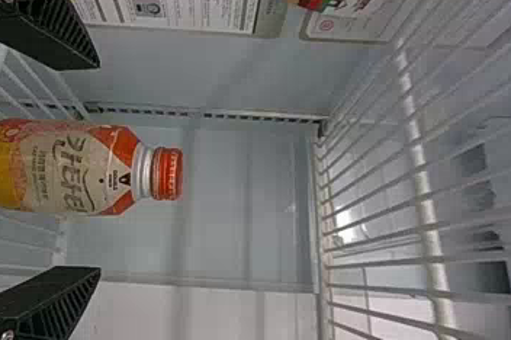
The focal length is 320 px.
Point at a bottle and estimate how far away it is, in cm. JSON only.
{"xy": [61, 167], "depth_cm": 19.8}
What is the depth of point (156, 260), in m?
0.35
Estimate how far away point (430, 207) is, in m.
0.18
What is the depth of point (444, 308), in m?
0.16
